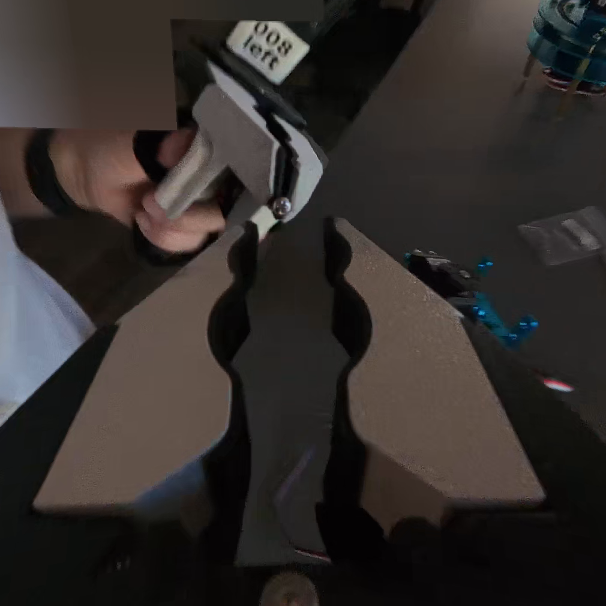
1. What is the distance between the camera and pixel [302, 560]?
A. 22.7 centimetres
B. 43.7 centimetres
A.
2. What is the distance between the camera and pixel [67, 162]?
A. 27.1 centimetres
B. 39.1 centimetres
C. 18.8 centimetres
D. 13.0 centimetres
A.
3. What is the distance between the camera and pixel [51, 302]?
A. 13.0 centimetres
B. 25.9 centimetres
B.
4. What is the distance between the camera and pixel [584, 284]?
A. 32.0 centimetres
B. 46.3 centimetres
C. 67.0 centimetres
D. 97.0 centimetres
A.
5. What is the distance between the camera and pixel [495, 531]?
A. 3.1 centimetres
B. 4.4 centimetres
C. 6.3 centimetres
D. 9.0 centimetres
C.
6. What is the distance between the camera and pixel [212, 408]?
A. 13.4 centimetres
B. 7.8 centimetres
B.
